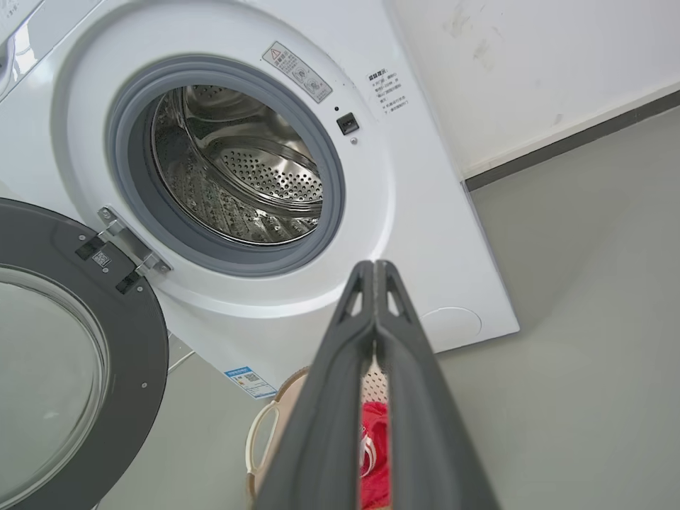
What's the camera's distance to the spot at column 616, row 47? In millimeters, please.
roughly 797 mm

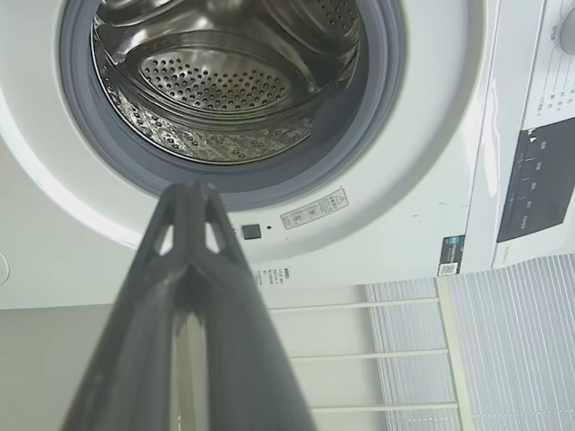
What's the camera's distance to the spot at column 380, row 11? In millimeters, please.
roughly 420 mm

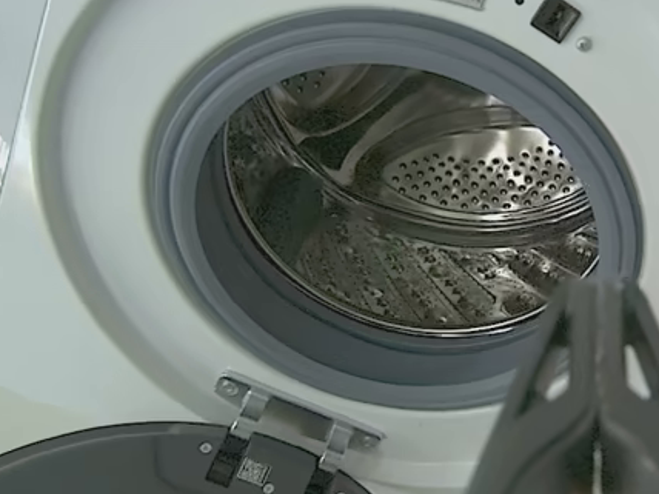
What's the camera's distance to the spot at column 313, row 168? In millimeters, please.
roughly 997 mm

